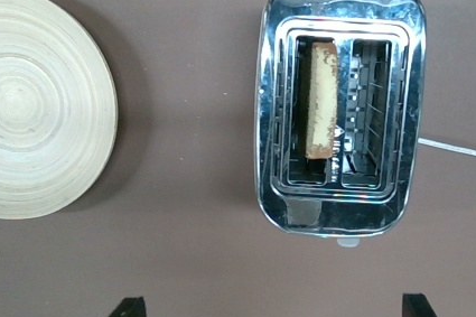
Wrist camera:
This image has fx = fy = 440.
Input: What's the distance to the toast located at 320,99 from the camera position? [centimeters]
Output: Estimated at 36.1 cm.
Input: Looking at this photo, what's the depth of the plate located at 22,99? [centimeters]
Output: About 57.5 cm from the camera.
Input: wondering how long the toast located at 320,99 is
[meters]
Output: My estimate is 0.101 m.
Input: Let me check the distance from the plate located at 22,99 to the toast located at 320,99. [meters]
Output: About 0.446 m apart.
